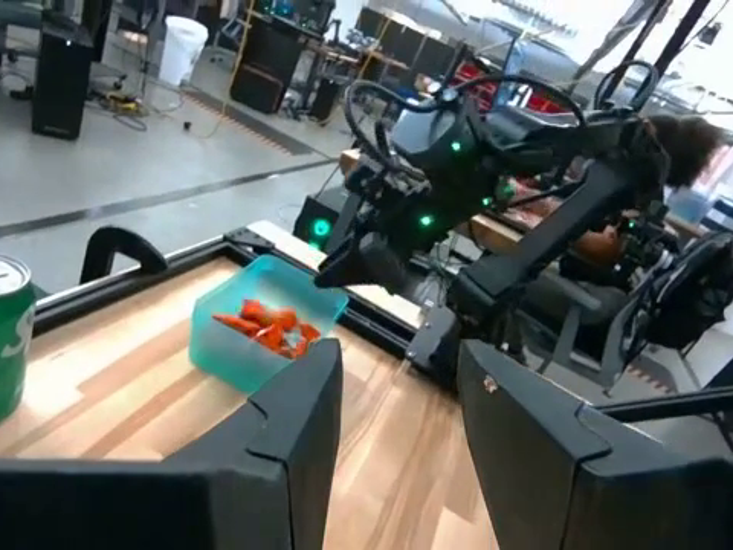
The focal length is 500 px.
From where the camera stands, is the spot at 399,342 or the spot at 521,370 closer?
spot at 521,370
How far is the spot at 542,443 from where the picture was taken (cm)? Digits only.
6.8
What's the camera depth reading for the spot at 449,132 (cm)? Digits only.
42.8
So how far away from us is the spot at 330,84 in this picture (cm)? Digits only.
572.1
depth of the spot at 324,352
[cm] Digits only.
9.7
how far away is the spot at 464,387 from the camera in this shot
[cm] Digits only.
10.0
